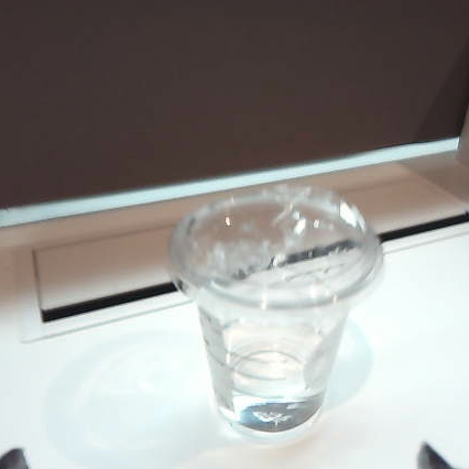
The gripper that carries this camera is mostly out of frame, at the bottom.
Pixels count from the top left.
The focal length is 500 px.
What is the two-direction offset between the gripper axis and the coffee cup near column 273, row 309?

right 1.0 centimeters, down 3.0 centimeters

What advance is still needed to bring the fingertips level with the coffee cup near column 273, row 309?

9.7 centimeters

